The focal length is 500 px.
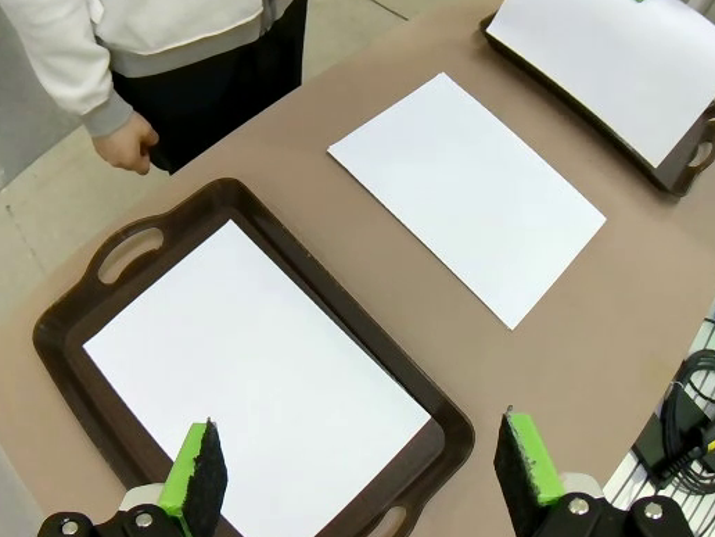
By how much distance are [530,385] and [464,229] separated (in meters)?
0.189

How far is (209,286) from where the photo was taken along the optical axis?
505 mm

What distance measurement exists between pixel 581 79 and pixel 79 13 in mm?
625

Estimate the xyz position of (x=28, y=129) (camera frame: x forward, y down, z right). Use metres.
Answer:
(1.579, -0.539, -1.262)

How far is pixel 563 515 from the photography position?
0.094 metres

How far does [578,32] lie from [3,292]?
5.558ft

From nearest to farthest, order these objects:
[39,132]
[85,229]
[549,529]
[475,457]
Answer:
[549,529] < [475,457] < [85,229] < [39,132]

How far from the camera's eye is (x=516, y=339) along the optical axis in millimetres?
521

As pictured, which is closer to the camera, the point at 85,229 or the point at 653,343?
the point at 653,343

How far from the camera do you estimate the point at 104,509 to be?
16.29 inches

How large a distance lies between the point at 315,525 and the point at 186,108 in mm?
588

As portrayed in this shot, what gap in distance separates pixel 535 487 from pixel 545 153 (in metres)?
0.589

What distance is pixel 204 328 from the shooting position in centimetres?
48.8

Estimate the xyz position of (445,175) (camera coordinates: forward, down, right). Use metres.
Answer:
(0.589, -0.112, 0.106)

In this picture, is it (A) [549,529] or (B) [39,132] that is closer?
(A) [549,529]

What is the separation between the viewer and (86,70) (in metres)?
0.501

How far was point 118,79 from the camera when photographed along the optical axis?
61.0 cm

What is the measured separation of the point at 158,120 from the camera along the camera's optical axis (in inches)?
27.62

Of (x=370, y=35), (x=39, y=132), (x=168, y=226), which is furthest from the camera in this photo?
(x=370, y=35)

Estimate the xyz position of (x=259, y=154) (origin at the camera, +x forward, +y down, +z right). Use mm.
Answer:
(577, -136, -116)

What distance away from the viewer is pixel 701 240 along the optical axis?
602mm

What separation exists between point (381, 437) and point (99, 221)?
4.470ft

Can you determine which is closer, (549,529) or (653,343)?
(549,529)
